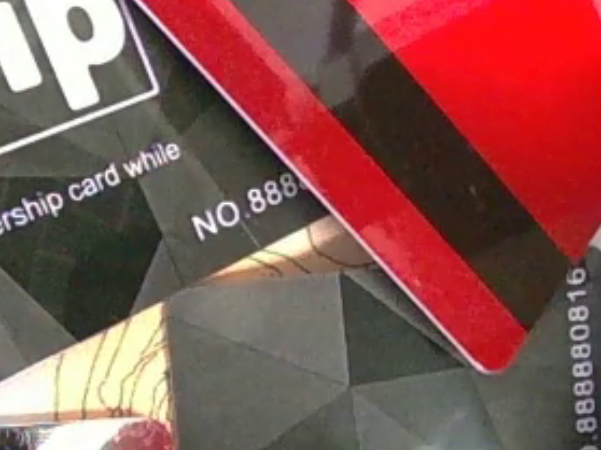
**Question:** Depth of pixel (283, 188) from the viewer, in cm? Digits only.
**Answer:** 10

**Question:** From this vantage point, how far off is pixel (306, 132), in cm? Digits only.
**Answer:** 10

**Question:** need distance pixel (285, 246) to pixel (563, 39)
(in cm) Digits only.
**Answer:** 4

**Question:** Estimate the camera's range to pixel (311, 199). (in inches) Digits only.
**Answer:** 4

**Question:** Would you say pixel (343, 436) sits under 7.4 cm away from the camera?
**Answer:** Nope.

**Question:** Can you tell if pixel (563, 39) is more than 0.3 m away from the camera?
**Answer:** Nope.

